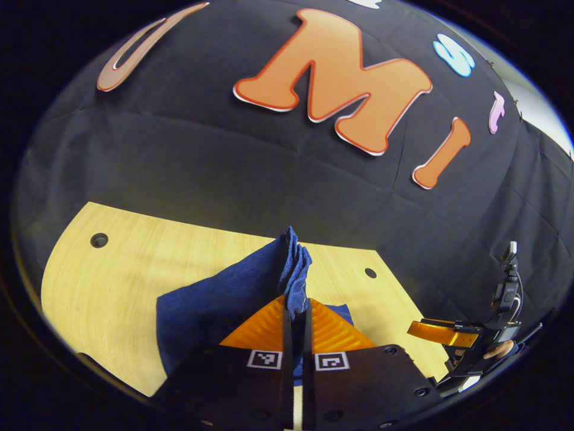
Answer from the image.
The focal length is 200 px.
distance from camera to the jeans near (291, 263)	15.3 cm
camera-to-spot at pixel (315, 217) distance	52.7 cm
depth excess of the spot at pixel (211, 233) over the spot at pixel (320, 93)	20.5 cm
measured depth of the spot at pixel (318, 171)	41.3 cm
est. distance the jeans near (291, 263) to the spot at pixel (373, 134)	36.3 cm
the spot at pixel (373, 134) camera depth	35.0 cm
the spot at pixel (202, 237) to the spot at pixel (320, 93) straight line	45.4 cm
